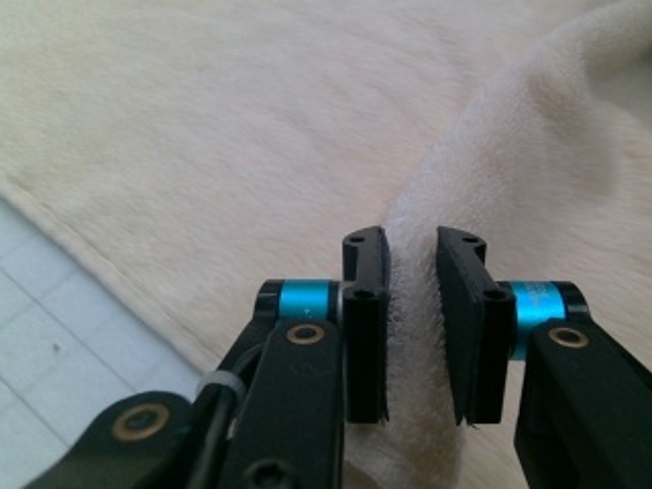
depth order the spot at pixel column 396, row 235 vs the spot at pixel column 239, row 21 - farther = the spot at pixel column 239, row 21
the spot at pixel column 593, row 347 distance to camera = 6.4 cm
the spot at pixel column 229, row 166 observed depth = 18.1 cm
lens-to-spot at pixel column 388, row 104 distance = 20.3 cm
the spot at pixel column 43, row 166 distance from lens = 18.3 cm
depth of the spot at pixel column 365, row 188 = 17.5 cm
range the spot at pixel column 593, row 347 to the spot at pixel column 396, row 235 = 6.2 cm
